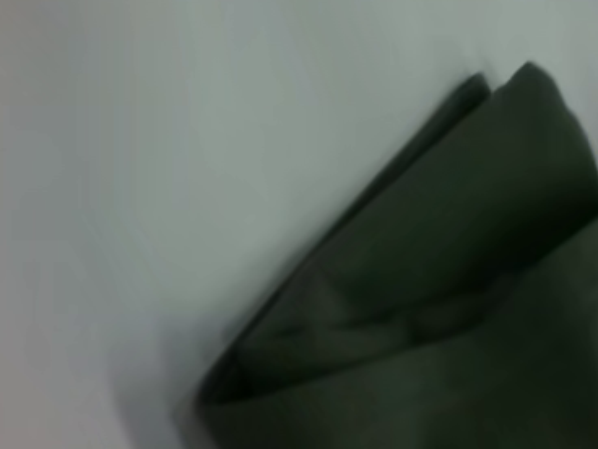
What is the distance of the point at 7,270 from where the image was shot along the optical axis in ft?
0.740

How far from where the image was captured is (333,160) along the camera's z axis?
0.323 m

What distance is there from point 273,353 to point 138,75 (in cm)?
8.5

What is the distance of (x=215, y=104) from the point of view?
0.290 meters

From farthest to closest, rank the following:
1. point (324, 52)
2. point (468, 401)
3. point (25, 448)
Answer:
point (324, 52)
point (468, 401)
point (25, 448)

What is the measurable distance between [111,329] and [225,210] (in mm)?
55

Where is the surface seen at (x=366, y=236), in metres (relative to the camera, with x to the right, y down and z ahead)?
(0.021, 0.004, 0.304)

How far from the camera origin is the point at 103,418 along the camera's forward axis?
0.233 m

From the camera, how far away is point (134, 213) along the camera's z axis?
0.257 metres

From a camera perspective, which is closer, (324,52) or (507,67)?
(324,52)

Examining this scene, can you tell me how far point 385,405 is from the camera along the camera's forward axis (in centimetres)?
26.0

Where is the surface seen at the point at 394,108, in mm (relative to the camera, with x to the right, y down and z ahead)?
(34, -42, 356)

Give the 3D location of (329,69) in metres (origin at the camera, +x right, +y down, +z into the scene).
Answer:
(0.010, -0.053, 0.334)

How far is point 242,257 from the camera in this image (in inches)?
11.04

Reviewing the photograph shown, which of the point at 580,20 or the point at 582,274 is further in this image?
the point at 580,20

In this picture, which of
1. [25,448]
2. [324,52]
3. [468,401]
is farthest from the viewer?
[324,52]

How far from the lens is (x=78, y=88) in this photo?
25.5 cm

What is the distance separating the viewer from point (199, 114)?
284 millimetres

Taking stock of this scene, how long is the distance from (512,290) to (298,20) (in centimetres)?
11.3

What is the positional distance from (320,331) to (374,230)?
5.1 cm

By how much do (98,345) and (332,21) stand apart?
6.20 inches

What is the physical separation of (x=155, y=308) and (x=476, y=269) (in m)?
0.126

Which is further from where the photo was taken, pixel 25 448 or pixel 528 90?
pixel 528 90
